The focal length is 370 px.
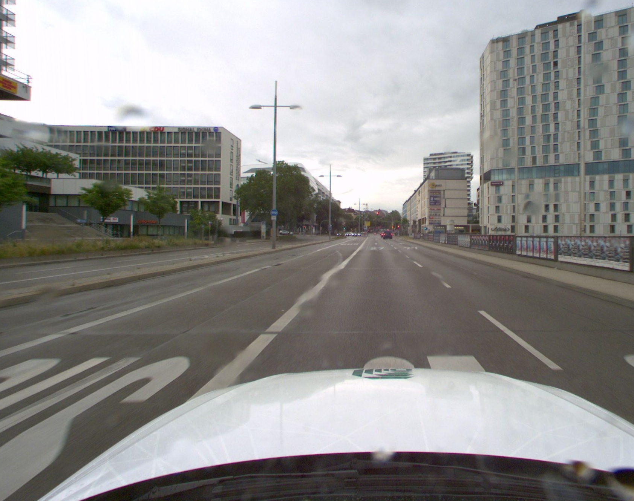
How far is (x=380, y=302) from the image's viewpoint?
25.9 feet

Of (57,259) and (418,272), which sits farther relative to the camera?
(57,259)

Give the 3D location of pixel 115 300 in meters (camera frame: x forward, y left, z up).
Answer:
(9.66, 4.61, -1.13)

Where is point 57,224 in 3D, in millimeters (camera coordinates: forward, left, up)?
(58558, 35700, 3849)

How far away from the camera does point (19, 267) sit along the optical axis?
23.0m

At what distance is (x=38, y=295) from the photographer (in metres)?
9.90

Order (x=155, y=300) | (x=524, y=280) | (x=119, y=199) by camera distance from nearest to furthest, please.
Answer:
(x=155, y=300) → (x=524, y=280) → (x=119, y=199)

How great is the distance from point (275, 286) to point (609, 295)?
27.8 feet

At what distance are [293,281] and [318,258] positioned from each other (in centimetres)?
1073

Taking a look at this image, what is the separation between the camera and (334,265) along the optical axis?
58.4ft

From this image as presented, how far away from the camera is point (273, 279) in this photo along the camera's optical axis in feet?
42.4

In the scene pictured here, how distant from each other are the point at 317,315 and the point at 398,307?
5.55 feet

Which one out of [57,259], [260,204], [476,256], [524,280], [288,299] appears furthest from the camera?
[260,204]

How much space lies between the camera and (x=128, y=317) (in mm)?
7528

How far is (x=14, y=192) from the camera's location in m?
24.8

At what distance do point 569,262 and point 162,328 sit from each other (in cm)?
1218

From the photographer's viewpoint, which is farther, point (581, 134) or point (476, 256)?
point (476, 256)

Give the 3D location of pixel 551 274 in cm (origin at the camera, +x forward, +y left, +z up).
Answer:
(1071, -756, -78)

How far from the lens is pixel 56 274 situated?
17838 millimetres

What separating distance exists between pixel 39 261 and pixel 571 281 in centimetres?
2777

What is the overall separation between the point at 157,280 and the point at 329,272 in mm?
5839

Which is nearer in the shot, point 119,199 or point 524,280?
point 524,280

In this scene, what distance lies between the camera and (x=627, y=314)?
5919 millimetres
